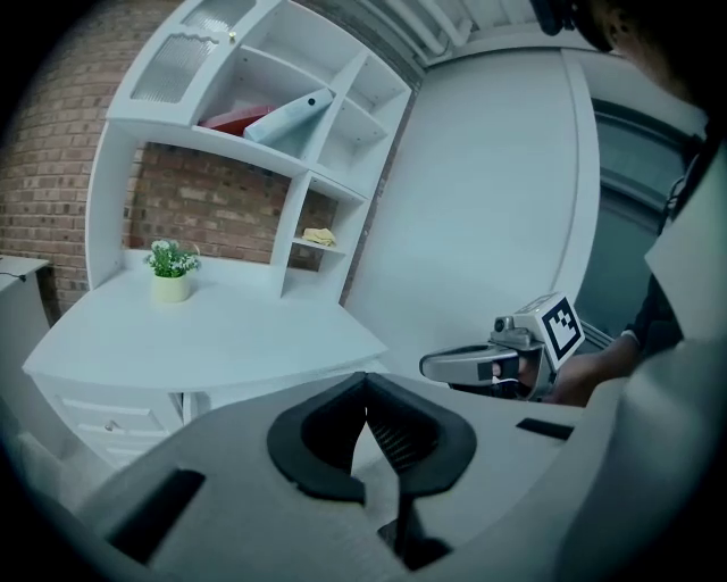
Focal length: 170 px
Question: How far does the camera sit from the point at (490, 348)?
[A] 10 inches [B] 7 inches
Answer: B

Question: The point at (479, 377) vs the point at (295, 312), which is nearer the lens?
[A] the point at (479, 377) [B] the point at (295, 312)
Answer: A

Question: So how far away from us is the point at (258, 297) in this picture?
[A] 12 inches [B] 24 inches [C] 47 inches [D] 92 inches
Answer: B

